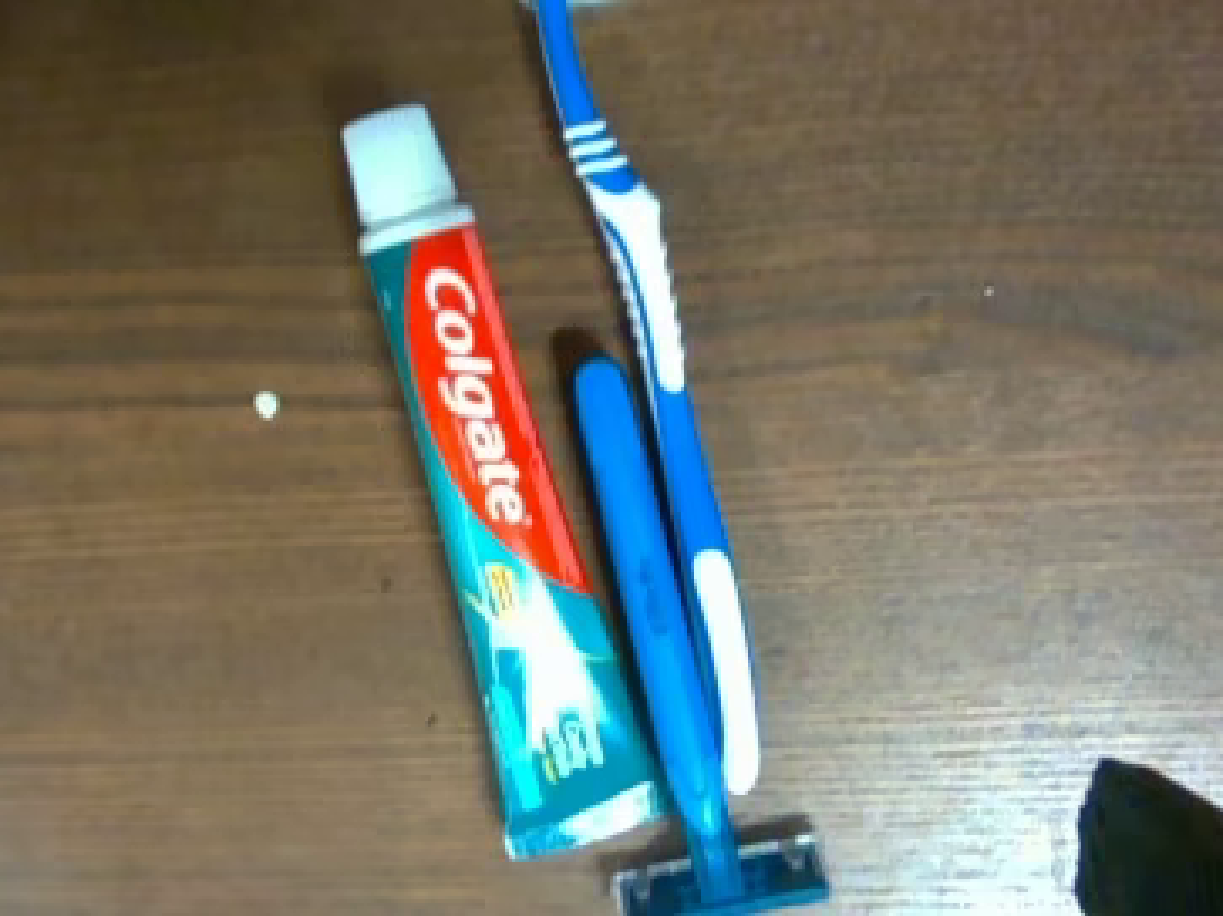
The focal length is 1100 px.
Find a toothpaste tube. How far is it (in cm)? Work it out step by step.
Position in the image: (571, 749)
Opposite edges: (410, 105), (589, 841)
Size in the image = √((589 - 410)² + (841 - 105)²) = 757 px
Physical size ≈ 14.3 cm
Distance = focal length × physical size / size in the image = 1100 × 14.3 / 757 = 20.8 cm
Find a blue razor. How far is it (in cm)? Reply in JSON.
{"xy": [736, 880], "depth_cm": 21.5}
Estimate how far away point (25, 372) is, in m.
0.224
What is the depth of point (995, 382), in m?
0.207
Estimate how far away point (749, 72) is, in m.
0.204
